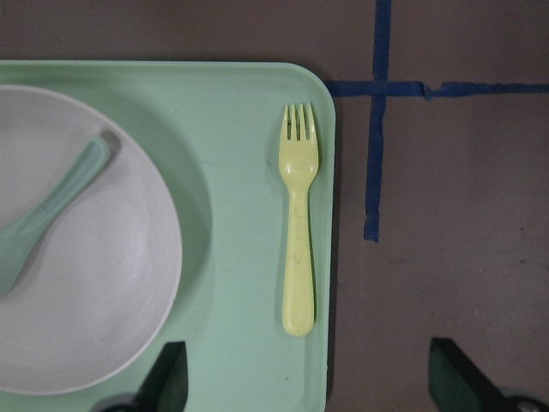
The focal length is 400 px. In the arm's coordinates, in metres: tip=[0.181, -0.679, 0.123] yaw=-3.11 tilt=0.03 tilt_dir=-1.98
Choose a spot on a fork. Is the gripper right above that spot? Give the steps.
Fork: pixel (298, 152)
Where the gripper would land: (291, 275)
Error right in the picture: about 0.005 m
Error up in the picture: about 0.084 m
Picture right, in the arm's axes = (cos(yaw), sin(yaw)) = (cos(-3.11), sin(-3.11)) = (-1.000, -0.032)
Picture up, in the arm's axes = (-sin(yaw), cos(yaw)) = (0.032, -1.000)
Move = error right * picture right + error up * picture up = 0.005 * (-1.000, -0.032) + 0.084 * (0.032, -1.000) = (-0.002, -0.084) m
Goal = tip + move = (0.181, -0.679) + (-0.002, -0.084) = (0.179, -0.763) m
Length of the move = sqrt((-0.002)^2 + (-0.084)^2) = 0.084 m
Lined up (within 0.02 m)? 0.084 >= 0.02, so no
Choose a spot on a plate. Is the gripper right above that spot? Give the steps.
Plate: pixel (90, 300)
Where the gripper would land: (291, 275)
Error right in the picture: about -0.142 m
Error up in the picture: about -0.017 m
Picture right, in the arm's axes = (cos(yaw), sin(yaw)) = (cos(-3.11), sin(-3.11)) = (-1.000, -0.032)
Picture up, in the arm's axes = (-sin(yaw), cos(yaw)) = (0.032, -1.000)
Move = error right * picture right + error up * picture up = -0.142 * (-1.000, -0.032) + (-0.017) * (0.032, -1.000) = (0.141, 0.022) m
Goal = tip + move = (0.181, -0.679) + (0.141, 0.022) = (0.322, -0.657) m
Length of the move = sqrt(0.141^2 + 0.022^2) = 0.143 m
Lined up (within 0.02 m)? 0.143 >= 0.02, so no
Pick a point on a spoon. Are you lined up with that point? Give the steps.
Spoon: pixel (20, 235)
Where the gripper would land: (291, 275)
Error right in the picture: about -0.182 m
Error up in the picture: about 0.032 m
Picture right, in the arm's axes = (cos(yaw), sin(yaw)) = (cos(-3.11), sin(-3.11)) = (-1.000, -0.032)
Picture up, in the arm's axes = (-sin(yaw), cos(yaw)) = (0.032, -1.000)
Move = error right * picture right + error up * picture up = -0.182 * (-1.000, -0.032) + 0.032 * (0.032, -1.000) = (0.183, -0.026) m
Goal = tip + move = (0.181, -0.679) + (0.183, -0.026) = (0.364, -0.705) m
Length of the move = sqrt(0.183^2 + (-0.026)^2) = 0.185 m
Lined up (within 0.02 m)? 0.185 >= 0.02, so no
